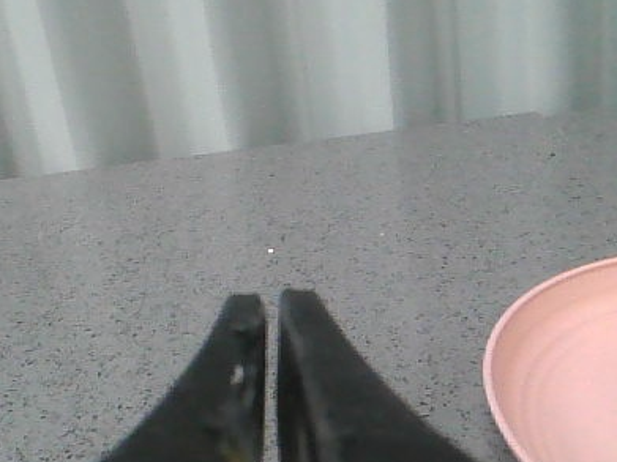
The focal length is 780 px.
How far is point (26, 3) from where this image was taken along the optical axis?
0.636 metres

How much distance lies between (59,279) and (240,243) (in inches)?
4.83

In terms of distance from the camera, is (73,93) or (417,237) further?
(73,93)

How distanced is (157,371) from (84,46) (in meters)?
0.367

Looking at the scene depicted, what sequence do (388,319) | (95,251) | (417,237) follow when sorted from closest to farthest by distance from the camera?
(388,319), (417,237), (95,251)

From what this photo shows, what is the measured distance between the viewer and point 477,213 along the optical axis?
52.8 cm

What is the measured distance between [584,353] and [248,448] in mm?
327

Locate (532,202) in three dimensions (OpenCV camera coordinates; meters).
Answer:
(0.150, -0.020, 0.533)

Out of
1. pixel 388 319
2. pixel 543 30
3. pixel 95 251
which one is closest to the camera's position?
pixel 388 319

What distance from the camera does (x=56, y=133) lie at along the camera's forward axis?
2.268ft

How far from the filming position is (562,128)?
649mm

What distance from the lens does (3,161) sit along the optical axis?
2.354ft

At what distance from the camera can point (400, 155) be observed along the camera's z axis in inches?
25.18

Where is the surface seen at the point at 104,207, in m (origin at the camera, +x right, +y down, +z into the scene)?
(-0.163, -0.019, 0.617)

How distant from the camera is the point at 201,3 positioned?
641mm

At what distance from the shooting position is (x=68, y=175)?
696 mm

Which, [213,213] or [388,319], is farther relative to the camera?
[213,213]

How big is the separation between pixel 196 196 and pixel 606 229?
0.299m

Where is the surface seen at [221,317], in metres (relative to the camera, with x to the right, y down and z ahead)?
(-0.011, 0.011, 0.102)

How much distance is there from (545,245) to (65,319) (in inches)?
11.45

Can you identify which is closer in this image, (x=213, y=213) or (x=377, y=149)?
(x=213, y=213)

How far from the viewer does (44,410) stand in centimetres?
38.9

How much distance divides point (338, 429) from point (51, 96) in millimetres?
656
